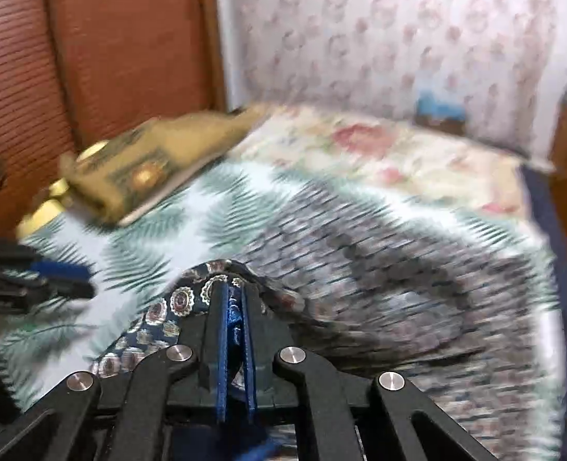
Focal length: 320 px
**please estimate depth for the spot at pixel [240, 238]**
Roughly 37.4 cm

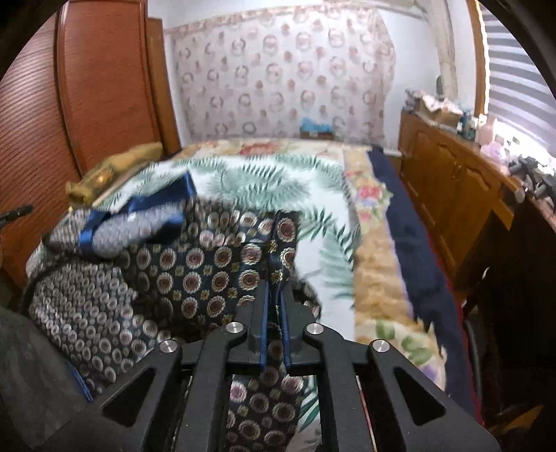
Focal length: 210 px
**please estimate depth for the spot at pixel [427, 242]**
Roughly 58.9 cm

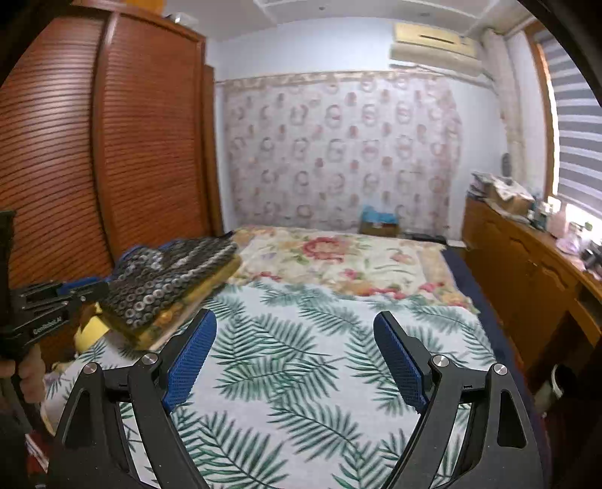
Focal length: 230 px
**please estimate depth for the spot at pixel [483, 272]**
Roughly 138.4 cm

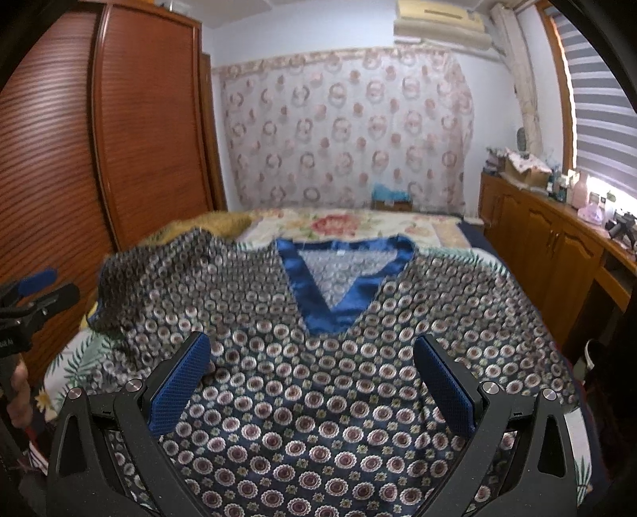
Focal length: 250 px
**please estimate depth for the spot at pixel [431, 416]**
Roughly 14.8 cm

